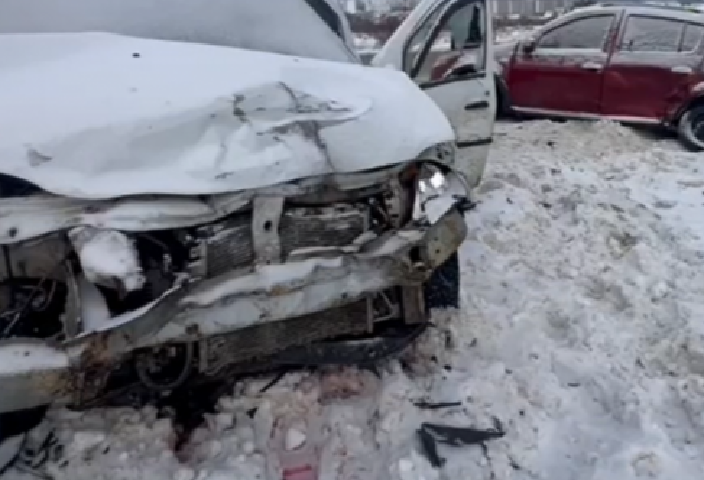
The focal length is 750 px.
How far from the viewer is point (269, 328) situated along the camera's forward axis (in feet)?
9.37

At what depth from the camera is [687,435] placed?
299 centimetres

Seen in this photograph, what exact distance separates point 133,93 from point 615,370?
7.94 feet

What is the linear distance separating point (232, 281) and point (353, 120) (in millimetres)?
805

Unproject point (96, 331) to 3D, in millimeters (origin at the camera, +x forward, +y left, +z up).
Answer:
(2389, 815, -292)

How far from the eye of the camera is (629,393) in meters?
3.26

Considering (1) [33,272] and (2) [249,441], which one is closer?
(1) [33,272]

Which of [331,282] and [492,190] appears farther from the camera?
[492,190]

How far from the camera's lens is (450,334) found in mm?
3793

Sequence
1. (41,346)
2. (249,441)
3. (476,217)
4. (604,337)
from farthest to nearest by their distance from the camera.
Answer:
(476,217)
(604,337)
(249,441)
(41,346)

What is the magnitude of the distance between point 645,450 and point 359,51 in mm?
3193

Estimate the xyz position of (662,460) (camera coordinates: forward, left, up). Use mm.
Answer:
(2809, -1145, -811)

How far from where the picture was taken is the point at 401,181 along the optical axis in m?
3.09

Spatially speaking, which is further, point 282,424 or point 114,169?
point 282,424

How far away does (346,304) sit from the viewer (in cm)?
286

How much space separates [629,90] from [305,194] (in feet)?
23.2

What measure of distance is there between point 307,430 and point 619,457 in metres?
1.23

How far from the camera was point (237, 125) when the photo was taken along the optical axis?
9.02ft

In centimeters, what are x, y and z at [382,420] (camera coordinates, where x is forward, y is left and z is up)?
(317, -13, -75)

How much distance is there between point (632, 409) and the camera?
124 inches

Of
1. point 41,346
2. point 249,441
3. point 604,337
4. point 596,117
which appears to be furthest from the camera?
point 596,117

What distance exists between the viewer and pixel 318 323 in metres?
2.98

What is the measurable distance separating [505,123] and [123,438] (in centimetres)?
778
